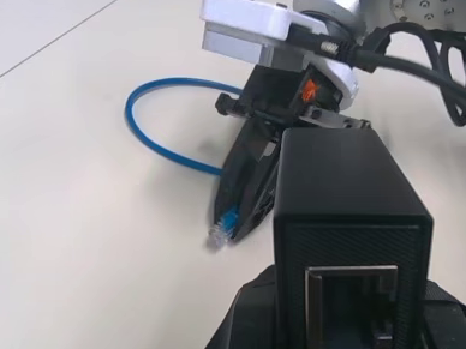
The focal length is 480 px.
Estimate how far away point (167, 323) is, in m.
0.227
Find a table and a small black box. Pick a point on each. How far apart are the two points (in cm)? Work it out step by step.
Table: at (28, 316), depth ≈ 21.3 cm
Small black box: at (352, 316), depth ≈ 6.5 cm
Difference in the image plane ≈ 13.0 cm
Depth difference = 21.3 - 6.5 = 14.8 cm
Distance = √(difference in the image plane² + depth difference²) = √(13.0² + 14.8²) = 19.7 cm
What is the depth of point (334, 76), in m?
0.259
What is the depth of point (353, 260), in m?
0.063
